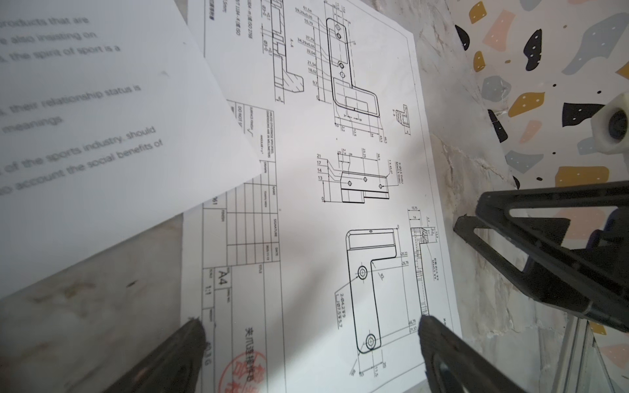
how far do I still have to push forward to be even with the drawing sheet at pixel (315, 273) Roughly 4.0 cm ahead of the tips.
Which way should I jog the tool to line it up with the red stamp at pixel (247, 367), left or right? left
